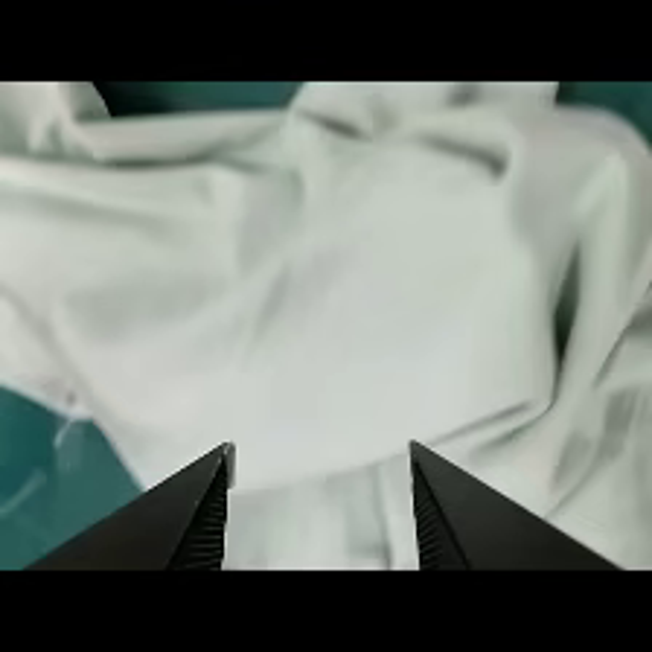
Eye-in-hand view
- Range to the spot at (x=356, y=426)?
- 34.0 centimeters
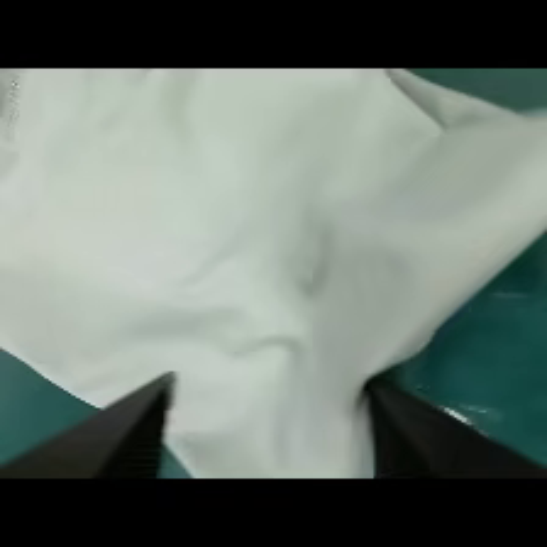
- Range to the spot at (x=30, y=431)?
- 36.3 centimeters
